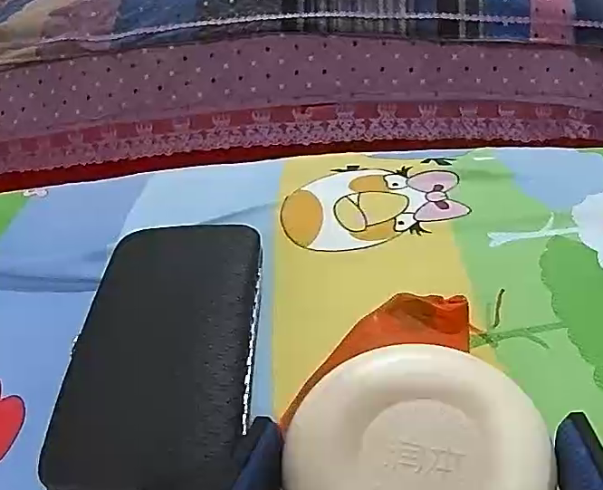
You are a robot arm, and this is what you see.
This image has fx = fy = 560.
Query: Is the camera more than 80 millimetres away from the surface at [430, 389]? (Y/N)
Result: Y
Query: Judging from the image, how far is the surface at [125, 422] from the surface at [367, 371] in millimetres? Roughly is fine. Digits only.
Result: 124
Query: What's the range from the camera to the surface at [367, 371] in millimetres? Roughly is fine. Digits only.
Result: 115
Query: How far does the camera sit from the surface at [125, 422] in millimetres? Roughly is fine. Digits only.
Result: 199
Query: Could you estimate how much farther the surface at [305, 78] is from the camera than the surface at [413, 361] in millimetres? Roughly is fine. Digits only.
Result: 853
Query: Say the depth of the surface at [249, 114]. [millimetres] Roughly is fine. Digits only.
Result: 1009
Query: the camera and the surface at [488, 87] less than 620 millimetres apart? (Y/N)
Result: N
